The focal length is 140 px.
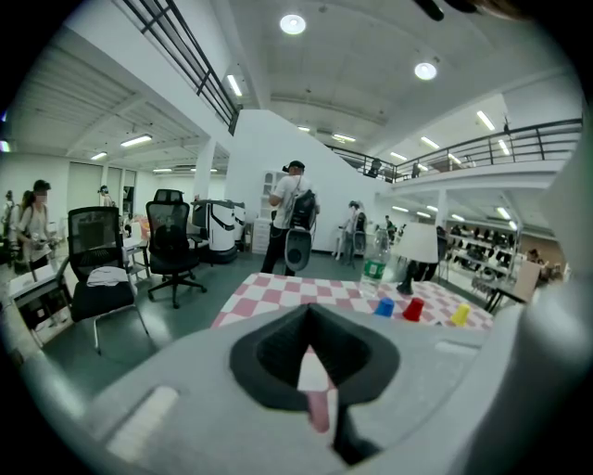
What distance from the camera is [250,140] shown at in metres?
2.670

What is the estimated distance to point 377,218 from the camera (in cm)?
525.5

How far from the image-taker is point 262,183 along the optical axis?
2849mm

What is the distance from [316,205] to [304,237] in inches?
14.26

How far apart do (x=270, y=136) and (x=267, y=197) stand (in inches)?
54.92

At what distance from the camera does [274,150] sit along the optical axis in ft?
9.049

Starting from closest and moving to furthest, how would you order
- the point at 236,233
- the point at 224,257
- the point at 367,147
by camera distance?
the point at 224,257 → the point at 236,233 → the point at 367,147

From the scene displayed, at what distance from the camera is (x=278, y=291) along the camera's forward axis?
0.503 m

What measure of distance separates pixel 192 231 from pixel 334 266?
8.230 ft

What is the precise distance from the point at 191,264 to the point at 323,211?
2693 millimetres

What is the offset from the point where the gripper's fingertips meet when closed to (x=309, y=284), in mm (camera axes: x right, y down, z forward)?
(16, 158, 489)

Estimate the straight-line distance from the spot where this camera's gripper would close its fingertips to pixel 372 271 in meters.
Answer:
0.498

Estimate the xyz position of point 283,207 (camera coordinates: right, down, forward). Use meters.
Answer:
(-0.196, -0.296, 1.384)

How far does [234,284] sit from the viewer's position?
5.217 ft

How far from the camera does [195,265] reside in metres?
1.123

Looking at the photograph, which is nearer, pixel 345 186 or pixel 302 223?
pixel 302 223

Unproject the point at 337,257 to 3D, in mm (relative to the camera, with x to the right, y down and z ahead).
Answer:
(772, 470, 3081)

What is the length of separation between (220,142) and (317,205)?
2544 mm

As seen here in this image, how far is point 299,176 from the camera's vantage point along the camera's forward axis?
1.383 meters

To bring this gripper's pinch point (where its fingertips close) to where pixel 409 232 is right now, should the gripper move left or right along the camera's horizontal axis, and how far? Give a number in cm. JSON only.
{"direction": "right", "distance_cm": 47.8}

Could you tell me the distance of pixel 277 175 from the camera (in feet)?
9.285

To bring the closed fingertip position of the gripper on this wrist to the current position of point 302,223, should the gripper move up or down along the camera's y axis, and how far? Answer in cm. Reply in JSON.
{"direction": "up", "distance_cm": 19.5}

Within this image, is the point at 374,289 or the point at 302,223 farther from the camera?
the point at 302,223

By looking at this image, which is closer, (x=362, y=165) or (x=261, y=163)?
(x=261, y=163)

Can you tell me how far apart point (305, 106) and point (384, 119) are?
3110 mm

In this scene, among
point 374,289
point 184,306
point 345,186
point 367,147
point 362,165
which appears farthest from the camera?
point 367,147

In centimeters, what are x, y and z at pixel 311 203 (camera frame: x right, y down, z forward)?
(8.2, -32.4, 134.7)
